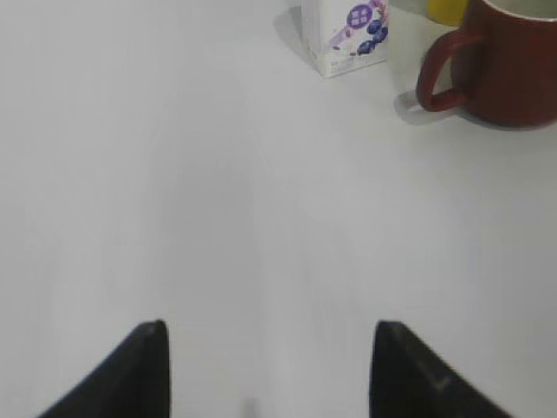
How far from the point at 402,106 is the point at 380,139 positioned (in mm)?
39

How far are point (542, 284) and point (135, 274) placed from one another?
22.8cm

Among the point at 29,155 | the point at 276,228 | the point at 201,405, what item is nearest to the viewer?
the point at 201,405

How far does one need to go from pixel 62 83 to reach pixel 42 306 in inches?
8.69

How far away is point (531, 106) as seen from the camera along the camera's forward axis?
381 mm

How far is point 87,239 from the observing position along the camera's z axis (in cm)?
37.0

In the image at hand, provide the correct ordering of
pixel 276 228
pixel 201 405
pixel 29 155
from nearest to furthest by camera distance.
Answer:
pixel 201 405 → pixel 276 228 → pixel 29 155

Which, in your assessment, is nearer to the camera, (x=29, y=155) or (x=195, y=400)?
(x=195, y=400)

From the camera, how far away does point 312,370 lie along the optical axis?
29.9 cm

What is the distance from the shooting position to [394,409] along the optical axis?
0.101 m

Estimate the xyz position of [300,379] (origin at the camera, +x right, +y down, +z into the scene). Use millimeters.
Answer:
(11, 86, 297)

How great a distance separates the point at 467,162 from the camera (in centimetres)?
38.4

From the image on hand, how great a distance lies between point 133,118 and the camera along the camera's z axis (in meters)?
0.446

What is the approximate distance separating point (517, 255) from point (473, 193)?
4.9 cm

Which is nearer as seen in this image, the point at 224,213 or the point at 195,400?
the point at 195,400

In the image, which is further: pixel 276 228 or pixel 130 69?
pixel 130 69

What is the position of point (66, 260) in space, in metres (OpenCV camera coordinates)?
(-0.132, 0.032, 0.360)

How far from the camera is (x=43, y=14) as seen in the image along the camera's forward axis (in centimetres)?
56.1

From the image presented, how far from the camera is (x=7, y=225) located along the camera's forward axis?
383mm

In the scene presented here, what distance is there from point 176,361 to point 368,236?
0.132 meters

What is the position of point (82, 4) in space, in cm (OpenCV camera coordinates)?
(-19.2, -20.0, 56.8)

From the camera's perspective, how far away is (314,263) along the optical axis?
1.122 feet

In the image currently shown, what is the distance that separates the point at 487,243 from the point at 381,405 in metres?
0.253
